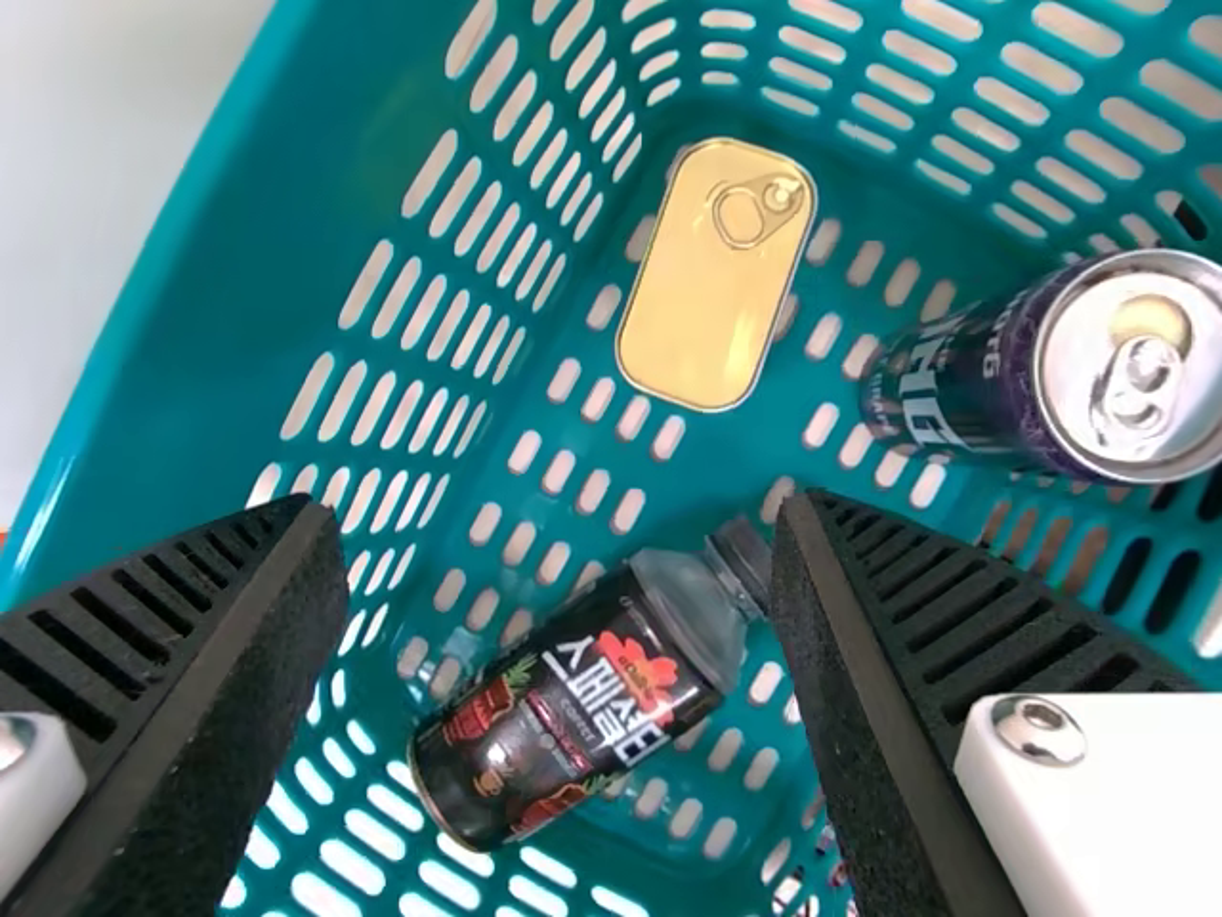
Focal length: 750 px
In the real world, how wide is the tin at (736,214)? Roughly is fine. Tell me briefly. Answer: About 54 mm across.
I'm trying to tell which is farther from the camera, the basket or the tin at (736,214). Answer in a sentence. Answer: The tin is the farther one.
What's the overall length of the tin at (736,214)? Roughly is fine. Answer in a sentence. Answer: I'd say 100 mm.
